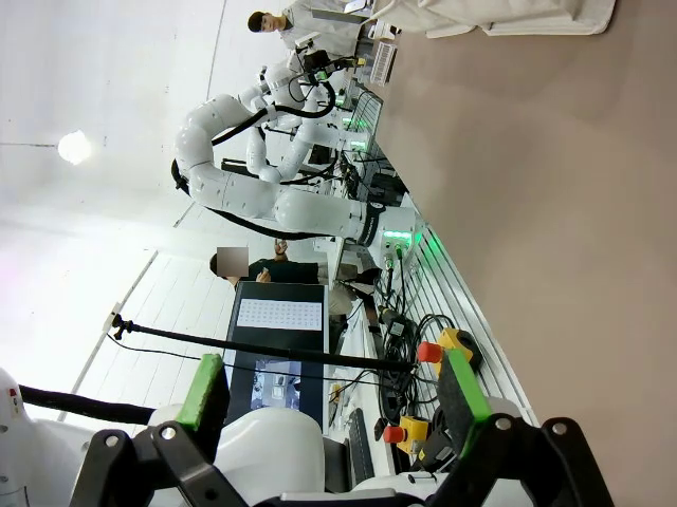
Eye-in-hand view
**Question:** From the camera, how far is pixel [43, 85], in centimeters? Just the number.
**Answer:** 360.8

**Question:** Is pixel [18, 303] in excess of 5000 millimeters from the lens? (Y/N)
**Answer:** N

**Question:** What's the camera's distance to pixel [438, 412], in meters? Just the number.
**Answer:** 0.699

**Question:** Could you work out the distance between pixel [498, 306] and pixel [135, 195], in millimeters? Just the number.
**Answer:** 5389

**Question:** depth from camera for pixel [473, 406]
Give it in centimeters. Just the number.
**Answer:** 11.2

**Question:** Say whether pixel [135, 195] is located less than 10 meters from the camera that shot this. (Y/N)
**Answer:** Y

